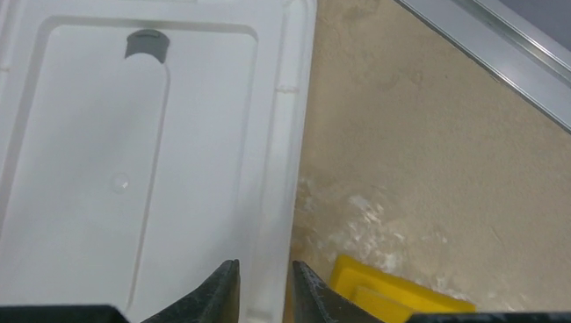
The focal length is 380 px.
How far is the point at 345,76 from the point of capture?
0.782 ft

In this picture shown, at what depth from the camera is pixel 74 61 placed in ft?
0.818

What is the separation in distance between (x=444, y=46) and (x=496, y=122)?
0.179 feet

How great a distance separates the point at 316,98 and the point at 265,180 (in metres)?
0.060

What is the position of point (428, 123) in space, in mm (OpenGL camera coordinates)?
(84, 22, -229)

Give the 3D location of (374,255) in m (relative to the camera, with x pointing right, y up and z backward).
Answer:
(0.051, -0.054, -0.220)

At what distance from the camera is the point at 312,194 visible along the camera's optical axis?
228mm

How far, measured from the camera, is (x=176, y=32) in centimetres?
24.8

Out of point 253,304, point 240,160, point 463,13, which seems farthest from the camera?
point 463,13

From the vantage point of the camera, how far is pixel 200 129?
0.770 ft

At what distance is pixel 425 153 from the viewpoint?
22.7 centimetres

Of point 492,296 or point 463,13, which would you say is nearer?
point 492,296

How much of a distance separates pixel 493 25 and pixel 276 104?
15.1cm

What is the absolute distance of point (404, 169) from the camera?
0.226 metres

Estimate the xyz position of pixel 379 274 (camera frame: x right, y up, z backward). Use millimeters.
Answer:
(52, -64, -214)

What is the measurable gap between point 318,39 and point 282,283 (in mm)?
150

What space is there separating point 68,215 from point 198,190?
84mm

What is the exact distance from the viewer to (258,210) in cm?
22.0

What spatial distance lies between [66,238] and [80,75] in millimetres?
106

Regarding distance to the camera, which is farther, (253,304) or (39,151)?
(39,151)

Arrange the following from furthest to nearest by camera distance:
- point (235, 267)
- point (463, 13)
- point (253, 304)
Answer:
1. point (463, 13)
2. point (253, 304)
3. point (235, 267)

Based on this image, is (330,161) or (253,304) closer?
(253,304)

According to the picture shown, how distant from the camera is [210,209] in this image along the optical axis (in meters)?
0.225
